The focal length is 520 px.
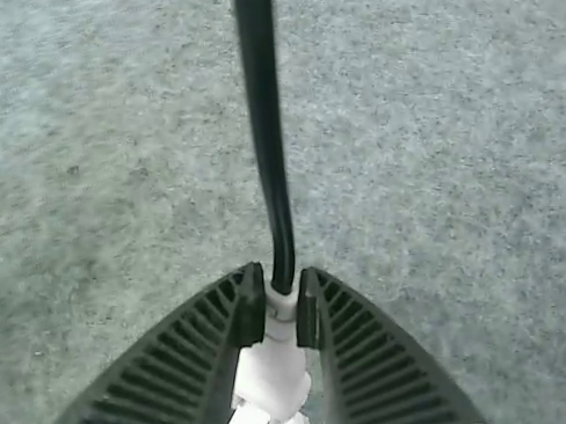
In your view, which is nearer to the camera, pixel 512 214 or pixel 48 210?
pixel 512 214

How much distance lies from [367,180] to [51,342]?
13.4 cm

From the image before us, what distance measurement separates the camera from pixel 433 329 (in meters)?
0.18

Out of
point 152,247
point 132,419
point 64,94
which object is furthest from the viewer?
point 64,94

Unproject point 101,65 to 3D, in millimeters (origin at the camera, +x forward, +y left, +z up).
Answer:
(269, 92, 74)

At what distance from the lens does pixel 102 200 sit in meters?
0.23

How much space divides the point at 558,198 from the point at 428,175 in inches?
2.04

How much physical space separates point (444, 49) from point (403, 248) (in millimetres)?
114

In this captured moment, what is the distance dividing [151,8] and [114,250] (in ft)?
0.49

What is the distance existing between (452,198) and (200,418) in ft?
0.51

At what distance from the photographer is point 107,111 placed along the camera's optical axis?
252mm

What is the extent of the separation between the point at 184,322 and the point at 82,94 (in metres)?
0.19

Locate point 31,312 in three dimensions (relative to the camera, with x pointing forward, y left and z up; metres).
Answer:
(0.202, 0.093, -0.037)

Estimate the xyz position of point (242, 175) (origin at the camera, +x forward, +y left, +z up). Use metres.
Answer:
(0.225, 0.017, 0.016)

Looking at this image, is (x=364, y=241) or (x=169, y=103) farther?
(x=169, y=103)

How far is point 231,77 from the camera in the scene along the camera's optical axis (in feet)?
0.84

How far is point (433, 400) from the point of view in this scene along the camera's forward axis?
8.6cm

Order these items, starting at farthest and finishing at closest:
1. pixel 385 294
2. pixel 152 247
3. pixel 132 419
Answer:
pixel 152 247 → pixel 385 294 → pixel 132 419

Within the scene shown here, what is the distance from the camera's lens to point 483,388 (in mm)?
171

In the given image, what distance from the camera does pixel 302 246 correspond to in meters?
0.20

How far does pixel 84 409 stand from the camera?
84 mm

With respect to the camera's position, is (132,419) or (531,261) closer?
(132,419)

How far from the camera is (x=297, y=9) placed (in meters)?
0.28
